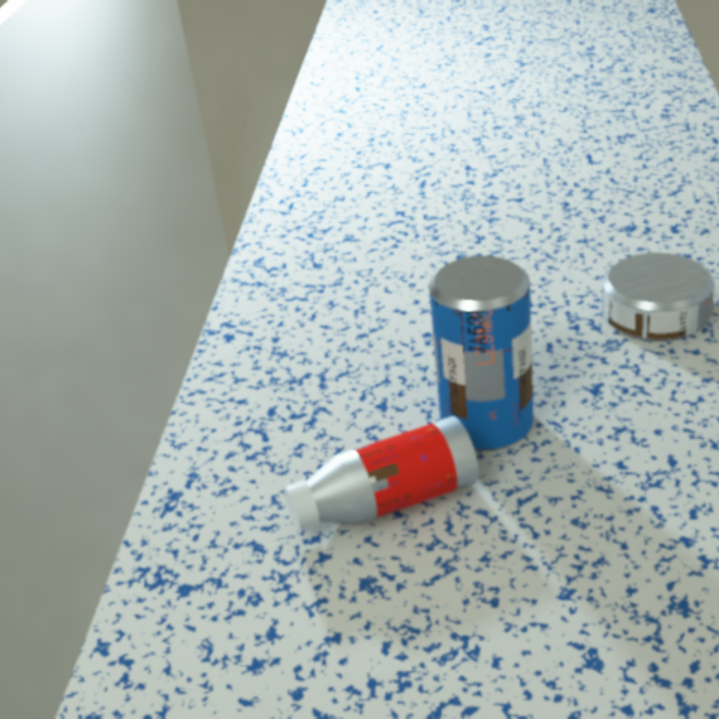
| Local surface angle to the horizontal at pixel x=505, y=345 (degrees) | 90 |
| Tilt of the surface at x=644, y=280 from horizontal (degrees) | 0 |
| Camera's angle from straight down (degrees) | 56 |
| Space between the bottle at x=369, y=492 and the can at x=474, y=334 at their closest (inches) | 0.4 |
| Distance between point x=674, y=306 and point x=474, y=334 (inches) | 8.1 |
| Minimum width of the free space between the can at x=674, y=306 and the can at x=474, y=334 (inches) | 4.6 |
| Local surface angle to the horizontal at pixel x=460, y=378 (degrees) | 90 |
